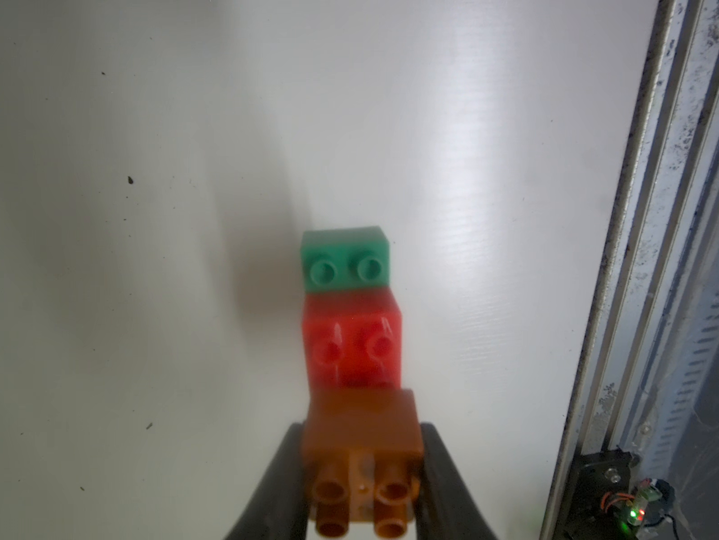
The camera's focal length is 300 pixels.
Depth to the orange brick near (364,434), please. Answer: 78 millimetres.
depth of the spot at pixel (89,54) Answer: 147 millimetres.
The spot at pixel (438,93) and the spot at pixel (46,341): which of them is farther from the lens? Answer: The spot at pixel (46,341).
Which is the closer of the two, the spot at pixel (192,256) or the spot at pixel (518,323)? Answer: The spot at pixel (192,256).
How far away does the spot at pixel (230,21) sit from the point where this was shot? Answer: 149 millimetres.
How far away from the viewer does the spot at pixel (39,38) sit? Answer: 142 millimetres.
